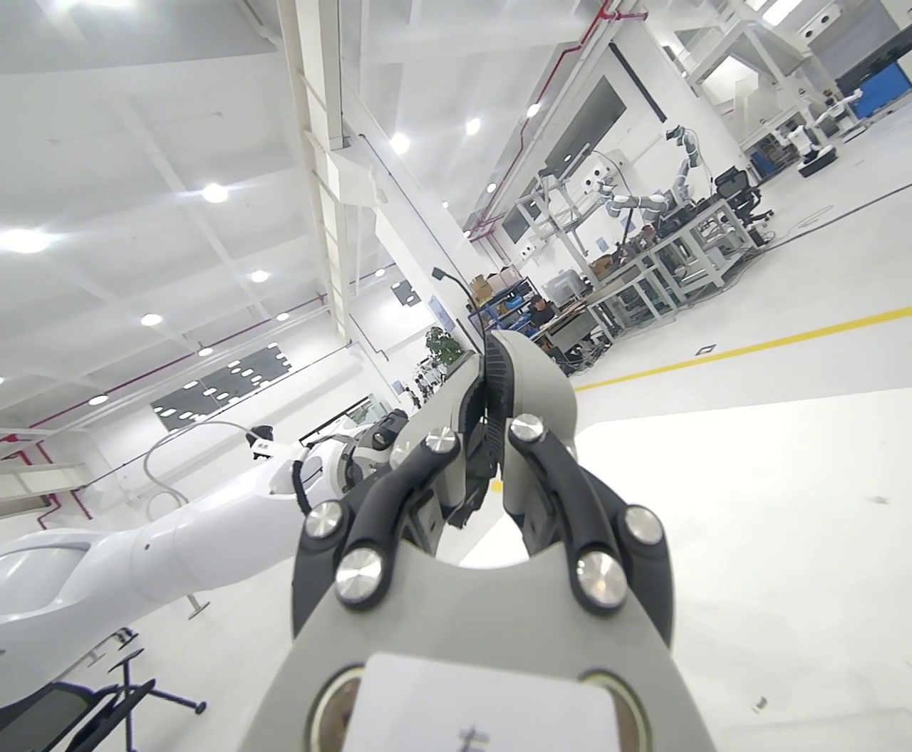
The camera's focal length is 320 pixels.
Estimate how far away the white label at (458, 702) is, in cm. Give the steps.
Actual size ≈ 3.6 cm
Edges: (355, 702), (613, 702)
Size in the image = 613 − 355 = 258 px
Depth = focal length × actual size / size in the image = 320 × 3.6 / 258 = 4.5 cm
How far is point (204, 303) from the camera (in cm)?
456.0
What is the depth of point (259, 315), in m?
5.460
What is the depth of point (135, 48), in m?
2.158
